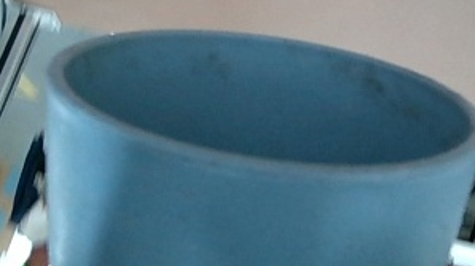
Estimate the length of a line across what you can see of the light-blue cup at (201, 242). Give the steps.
Physical size ≈ 7.0 cm
Edge pixels: (50, 242), (450, 242)
Size in the image = 450 − 50 = 400 px
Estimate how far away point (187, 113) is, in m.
0.150
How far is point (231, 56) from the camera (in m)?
0.151
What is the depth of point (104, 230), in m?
0.097
